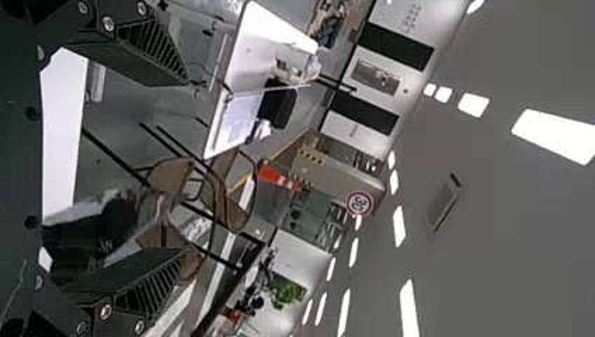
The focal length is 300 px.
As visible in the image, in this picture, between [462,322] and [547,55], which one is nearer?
[462,322]

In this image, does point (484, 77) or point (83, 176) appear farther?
point (484, 77)

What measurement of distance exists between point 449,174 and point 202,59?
3.660 meters

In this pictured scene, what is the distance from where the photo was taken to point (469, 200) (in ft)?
11.391

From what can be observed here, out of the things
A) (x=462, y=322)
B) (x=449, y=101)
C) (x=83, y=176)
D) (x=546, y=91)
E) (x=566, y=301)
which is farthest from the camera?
(x=449, y=101)

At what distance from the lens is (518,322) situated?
80.72 inches

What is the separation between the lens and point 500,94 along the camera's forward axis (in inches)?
153.81

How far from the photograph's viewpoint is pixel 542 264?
2060 mm

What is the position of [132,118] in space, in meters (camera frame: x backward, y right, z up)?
(-1.755, -0.961, 0.281)

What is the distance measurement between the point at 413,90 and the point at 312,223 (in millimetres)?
5224

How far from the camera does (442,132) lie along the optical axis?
549.4cm

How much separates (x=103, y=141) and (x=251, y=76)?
0.946 metres

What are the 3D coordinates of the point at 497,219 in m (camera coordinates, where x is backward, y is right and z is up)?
(-2.791, 1.845, -0.489)

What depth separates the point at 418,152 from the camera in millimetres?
6444

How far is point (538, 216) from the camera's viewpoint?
2.297 metres

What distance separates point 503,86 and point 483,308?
9.528ft

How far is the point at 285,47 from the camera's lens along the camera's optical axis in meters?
1.396

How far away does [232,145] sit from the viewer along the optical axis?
1379 mm

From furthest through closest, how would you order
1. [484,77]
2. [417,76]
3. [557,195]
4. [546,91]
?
[417,76] > [484,77] > [546,91] > [557,195]

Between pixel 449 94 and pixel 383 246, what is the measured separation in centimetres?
331.8

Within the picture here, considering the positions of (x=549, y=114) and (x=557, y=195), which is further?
(x=549, y=114)

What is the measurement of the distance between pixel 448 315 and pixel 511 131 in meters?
2.018

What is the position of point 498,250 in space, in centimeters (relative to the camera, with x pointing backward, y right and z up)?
(-256.8, 171.1, -71.4)
